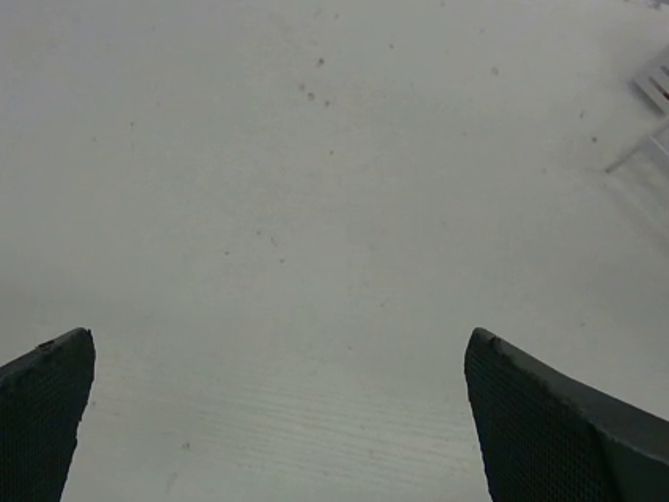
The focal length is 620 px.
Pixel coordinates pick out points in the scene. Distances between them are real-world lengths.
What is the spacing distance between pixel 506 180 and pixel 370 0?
204 millimetres

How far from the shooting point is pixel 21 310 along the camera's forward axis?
1.215ft

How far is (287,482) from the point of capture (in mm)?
372

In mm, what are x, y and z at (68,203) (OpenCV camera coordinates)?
(-180, -32, 407)

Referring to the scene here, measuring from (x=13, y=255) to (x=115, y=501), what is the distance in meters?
0.167

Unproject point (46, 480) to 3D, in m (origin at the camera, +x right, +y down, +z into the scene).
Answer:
(-0.058, 0.046, 0.119)

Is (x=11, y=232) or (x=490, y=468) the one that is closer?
(x=490, y=468)

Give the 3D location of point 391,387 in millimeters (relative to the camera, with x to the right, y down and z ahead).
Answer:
(38, 93, 415)

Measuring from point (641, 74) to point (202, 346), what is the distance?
1.565 feet

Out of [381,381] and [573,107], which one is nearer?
[381,381]

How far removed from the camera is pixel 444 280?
18.10 inches

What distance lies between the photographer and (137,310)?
0.390m

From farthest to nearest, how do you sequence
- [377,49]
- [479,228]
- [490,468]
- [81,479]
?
[377,49], [479,228], [81,479], [490,468]

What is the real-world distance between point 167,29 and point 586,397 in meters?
0.468

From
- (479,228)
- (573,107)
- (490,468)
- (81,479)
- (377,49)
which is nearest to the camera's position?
(490,468)

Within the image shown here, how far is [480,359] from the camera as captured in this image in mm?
138

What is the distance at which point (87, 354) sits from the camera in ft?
0.468

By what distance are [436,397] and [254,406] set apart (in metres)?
0.126

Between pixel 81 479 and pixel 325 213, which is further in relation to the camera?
pixel 325 213

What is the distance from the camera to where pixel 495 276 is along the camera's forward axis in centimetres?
47.4

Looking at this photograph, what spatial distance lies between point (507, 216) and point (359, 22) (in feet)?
0.698

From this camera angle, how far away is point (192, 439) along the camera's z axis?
36.7 centimetres

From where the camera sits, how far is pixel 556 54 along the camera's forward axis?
59.4 cm
